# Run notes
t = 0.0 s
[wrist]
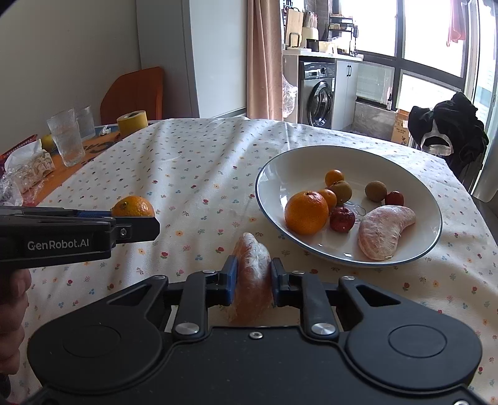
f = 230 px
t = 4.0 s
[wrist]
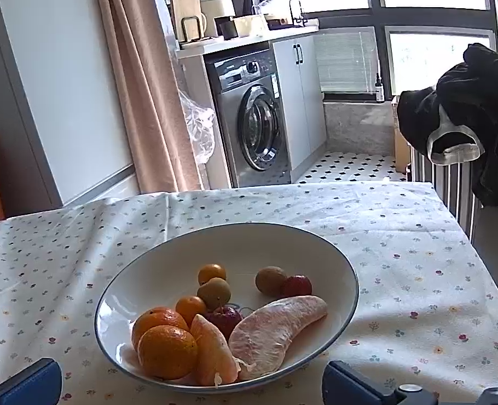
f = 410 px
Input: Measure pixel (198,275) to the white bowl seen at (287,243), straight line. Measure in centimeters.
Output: 8.9
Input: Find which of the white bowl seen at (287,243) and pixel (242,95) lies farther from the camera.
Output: pixel (242,95)
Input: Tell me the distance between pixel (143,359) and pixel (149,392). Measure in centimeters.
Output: 4.3
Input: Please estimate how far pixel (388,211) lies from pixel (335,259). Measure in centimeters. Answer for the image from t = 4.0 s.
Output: 17.1
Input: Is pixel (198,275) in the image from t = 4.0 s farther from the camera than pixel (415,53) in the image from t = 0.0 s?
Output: No.
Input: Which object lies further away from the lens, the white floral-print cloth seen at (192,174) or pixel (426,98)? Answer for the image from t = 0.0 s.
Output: pixel (426,98)
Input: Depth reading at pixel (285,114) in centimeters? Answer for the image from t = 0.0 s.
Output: 143.6
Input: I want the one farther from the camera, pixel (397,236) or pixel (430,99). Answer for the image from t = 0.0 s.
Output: pixel (430,99)
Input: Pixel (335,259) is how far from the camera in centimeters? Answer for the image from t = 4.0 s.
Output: 33.1
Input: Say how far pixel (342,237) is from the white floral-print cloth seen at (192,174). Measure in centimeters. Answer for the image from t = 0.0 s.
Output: 22.6
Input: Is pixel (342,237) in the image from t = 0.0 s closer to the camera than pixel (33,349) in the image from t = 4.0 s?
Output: Yes.
